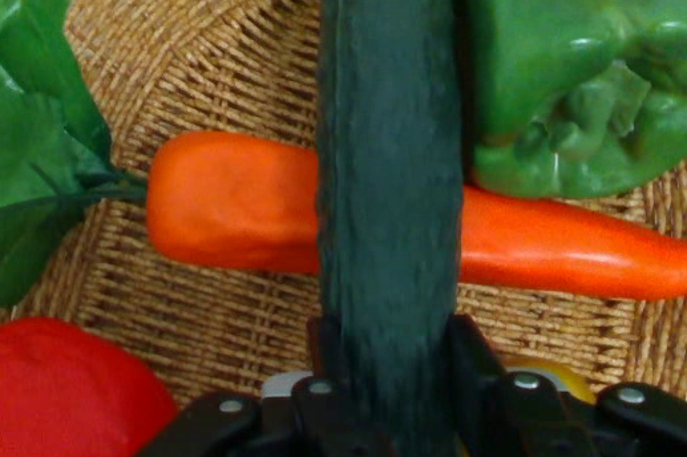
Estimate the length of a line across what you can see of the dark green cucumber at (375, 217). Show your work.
Real span ≈ 3.3 cm
Edge pixels: (320, 217), (459, 217)
Apparent span = 459 − 320 = 139 px
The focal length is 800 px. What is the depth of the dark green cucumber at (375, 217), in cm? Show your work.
Distance = focal length × real span ÷ apparent span = 800 × 3.3 ÷ 139 = 19.0 cm
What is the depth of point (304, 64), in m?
0.279
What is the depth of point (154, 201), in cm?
24.9
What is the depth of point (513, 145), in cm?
22.8
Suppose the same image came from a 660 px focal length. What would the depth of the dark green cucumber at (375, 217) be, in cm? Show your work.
Distance = focal length × real span ÷ apparent span = 660 × 3.3 ÷ 139 = 15.7 cm
